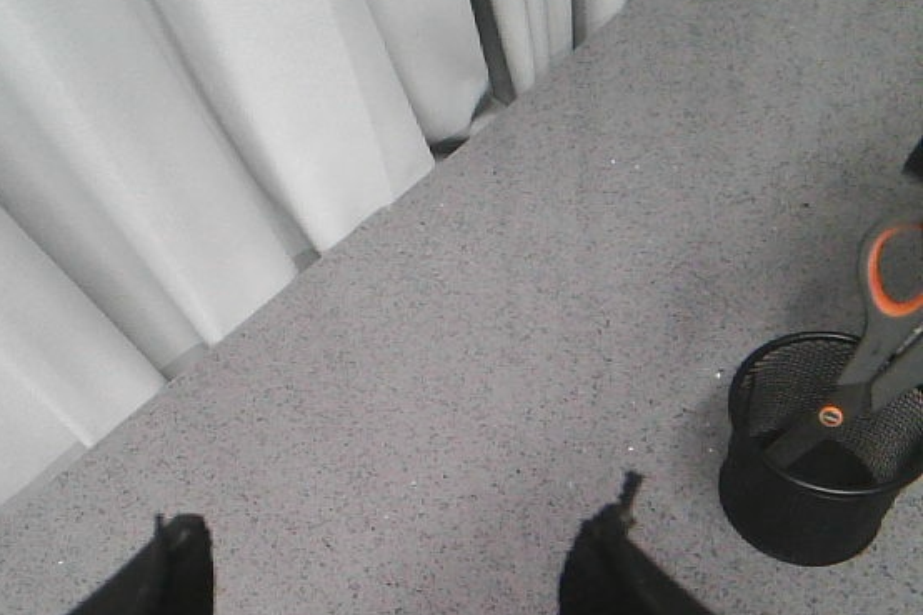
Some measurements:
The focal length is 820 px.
How far across, left or right, is the scissors at pixel (883, 367) from the jaws?
Answer: right by 23.3 cm
Say the depth of the scissors at pixel (883, 367).
Answer: about 38.5 cm
